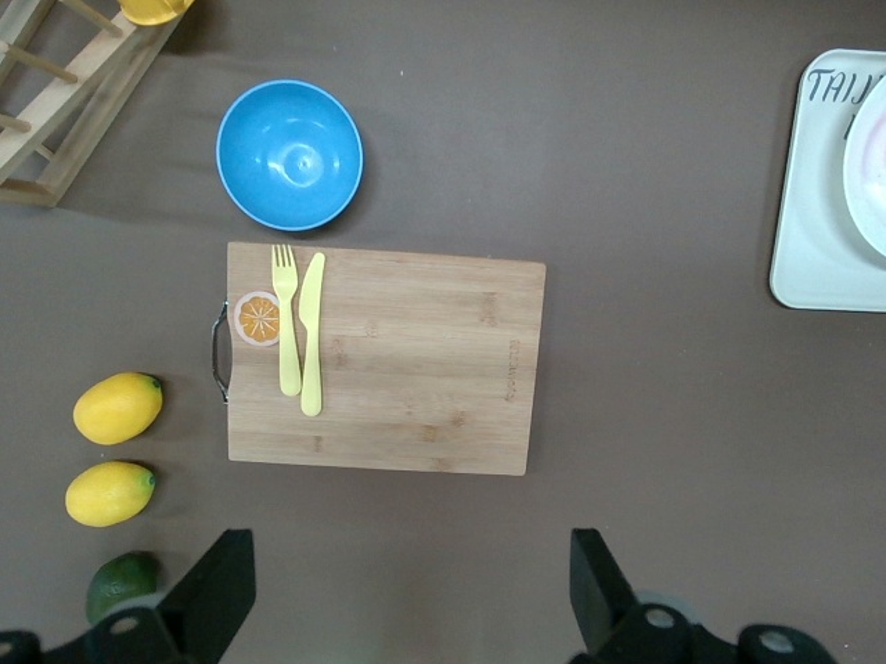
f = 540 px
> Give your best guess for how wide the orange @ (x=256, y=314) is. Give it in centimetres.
4.7
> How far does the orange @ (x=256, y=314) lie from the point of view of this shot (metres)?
0.556
